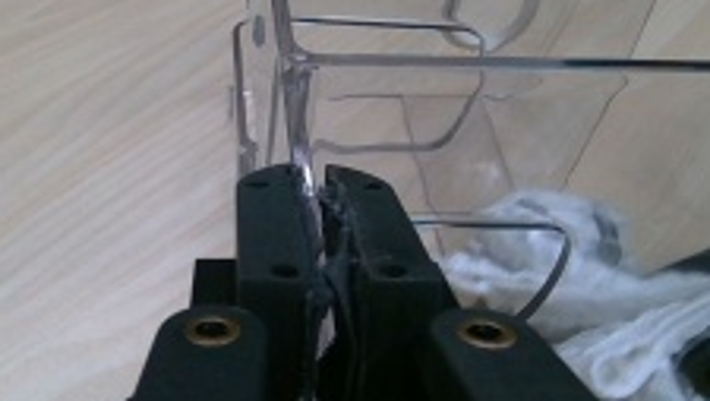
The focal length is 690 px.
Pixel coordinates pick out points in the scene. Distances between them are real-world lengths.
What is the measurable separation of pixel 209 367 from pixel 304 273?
19mm

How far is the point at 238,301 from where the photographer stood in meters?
0.079

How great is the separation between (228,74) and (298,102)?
234 mm

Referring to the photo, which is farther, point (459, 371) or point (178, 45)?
point (178, 45)

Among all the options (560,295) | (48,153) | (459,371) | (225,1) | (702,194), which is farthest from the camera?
(225,1)

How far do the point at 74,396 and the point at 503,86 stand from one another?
166 millimetres

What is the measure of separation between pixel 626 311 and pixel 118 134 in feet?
0.688

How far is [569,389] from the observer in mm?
67

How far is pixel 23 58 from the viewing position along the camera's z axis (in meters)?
0.315

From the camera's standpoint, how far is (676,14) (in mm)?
448

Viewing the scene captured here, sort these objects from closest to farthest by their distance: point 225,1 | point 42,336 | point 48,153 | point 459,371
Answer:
1. point 459,371
2. point 42,336
3. point 48,153
4. point 225,1

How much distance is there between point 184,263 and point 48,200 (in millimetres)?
64

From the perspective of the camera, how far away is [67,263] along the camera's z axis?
245 millimetres

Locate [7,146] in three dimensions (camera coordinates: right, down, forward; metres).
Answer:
(-0.149, -0.023, 0.276)

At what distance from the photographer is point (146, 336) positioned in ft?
0.765

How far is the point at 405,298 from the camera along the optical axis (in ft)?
0.261

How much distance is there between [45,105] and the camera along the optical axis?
0.297m

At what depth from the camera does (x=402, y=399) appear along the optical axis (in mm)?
82

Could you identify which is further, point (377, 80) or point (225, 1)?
point (225, 1)

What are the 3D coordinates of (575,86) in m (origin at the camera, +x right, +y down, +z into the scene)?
(0.042, -0.022, 0.139)

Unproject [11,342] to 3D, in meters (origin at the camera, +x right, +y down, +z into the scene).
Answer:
(-0.117, 0.049, 0.220)

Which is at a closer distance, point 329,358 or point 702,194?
point 329,358
